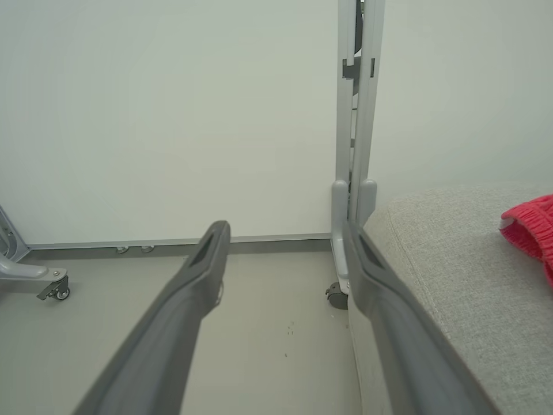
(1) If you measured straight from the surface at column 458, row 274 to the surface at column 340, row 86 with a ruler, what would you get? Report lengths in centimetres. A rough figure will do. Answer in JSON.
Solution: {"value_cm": 45}
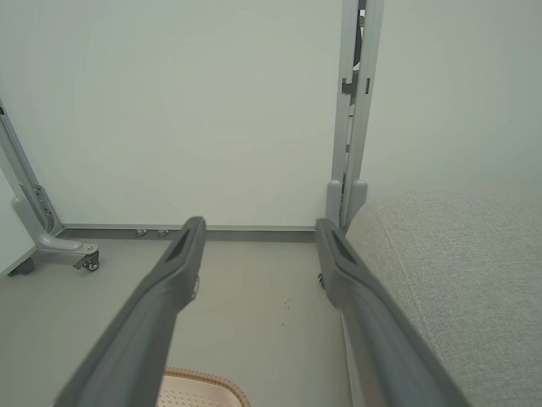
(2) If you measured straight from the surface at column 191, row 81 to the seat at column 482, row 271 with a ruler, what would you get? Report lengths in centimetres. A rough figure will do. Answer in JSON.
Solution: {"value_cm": 69}
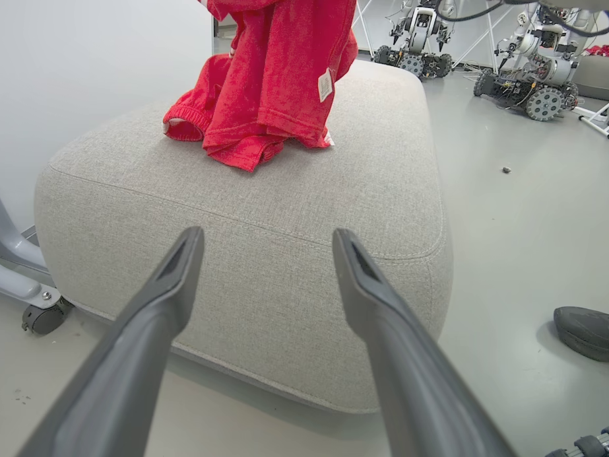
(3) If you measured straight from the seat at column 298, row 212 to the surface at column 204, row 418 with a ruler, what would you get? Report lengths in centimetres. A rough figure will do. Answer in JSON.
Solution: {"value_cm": 36}
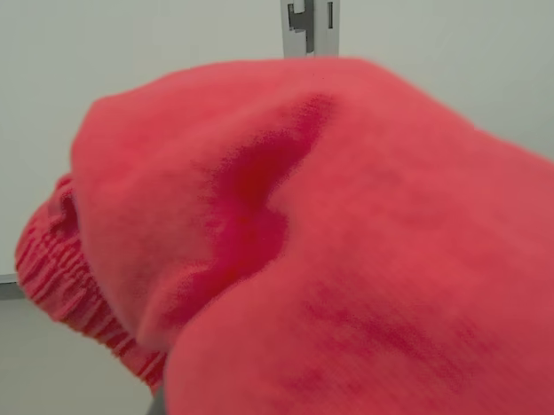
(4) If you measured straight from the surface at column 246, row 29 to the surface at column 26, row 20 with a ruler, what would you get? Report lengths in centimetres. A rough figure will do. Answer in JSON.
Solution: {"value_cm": 32}
